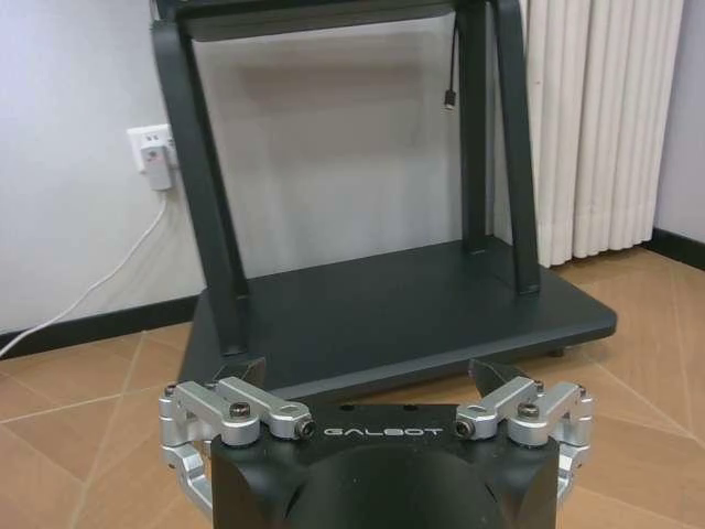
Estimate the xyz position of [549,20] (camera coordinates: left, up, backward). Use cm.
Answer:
(-38.0, 47.0, -80.1)

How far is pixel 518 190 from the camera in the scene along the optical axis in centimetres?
73.1

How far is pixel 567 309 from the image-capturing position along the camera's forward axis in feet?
2.359

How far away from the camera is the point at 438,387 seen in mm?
712

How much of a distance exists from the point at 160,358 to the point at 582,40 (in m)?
1.056

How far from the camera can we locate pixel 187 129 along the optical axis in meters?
0.625

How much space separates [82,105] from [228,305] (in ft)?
1.644

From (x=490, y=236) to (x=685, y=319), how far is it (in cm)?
41.1

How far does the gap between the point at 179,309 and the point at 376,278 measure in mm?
465

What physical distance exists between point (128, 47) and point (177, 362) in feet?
1.995

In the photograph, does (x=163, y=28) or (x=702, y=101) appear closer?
(x=163, y=28)

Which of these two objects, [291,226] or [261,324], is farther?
[291,226]

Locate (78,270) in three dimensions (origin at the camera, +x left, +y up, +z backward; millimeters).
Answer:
(578, -2, -921)

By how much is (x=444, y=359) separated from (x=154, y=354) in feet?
1.997

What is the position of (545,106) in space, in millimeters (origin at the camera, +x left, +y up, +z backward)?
(-400, 329, -859)

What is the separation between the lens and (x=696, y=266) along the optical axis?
3.149ft

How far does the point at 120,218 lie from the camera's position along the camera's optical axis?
2.957 ft

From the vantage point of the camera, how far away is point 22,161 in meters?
0.820

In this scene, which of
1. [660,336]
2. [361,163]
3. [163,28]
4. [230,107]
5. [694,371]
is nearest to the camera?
[163,28]

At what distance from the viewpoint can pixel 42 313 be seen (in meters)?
0.938

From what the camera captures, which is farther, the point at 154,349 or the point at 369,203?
the point at 369,203

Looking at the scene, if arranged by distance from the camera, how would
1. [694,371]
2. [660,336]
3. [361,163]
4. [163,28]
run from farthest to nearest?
[361,163]
[660,336]
[694,371]
[163,28]

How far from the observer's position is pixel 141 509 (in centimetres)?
56.2
